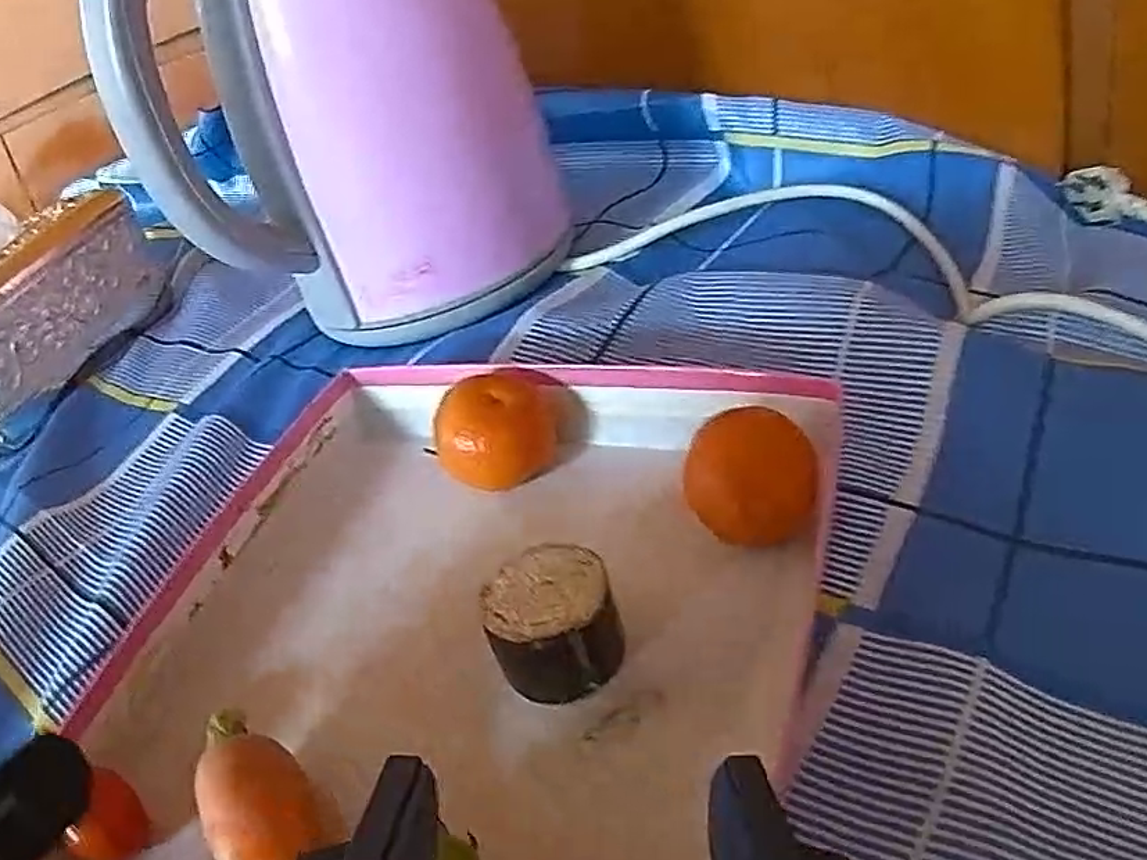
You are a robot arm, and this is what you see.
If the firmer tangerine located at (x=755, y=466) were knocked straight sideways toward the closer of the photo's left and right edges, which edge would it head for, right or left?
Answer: right
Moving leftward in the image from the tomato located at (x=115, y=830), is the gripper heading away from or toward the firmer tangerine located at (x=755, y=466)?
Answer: away from
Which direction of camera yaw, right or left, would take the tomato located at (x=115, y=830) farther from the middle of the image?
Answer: right
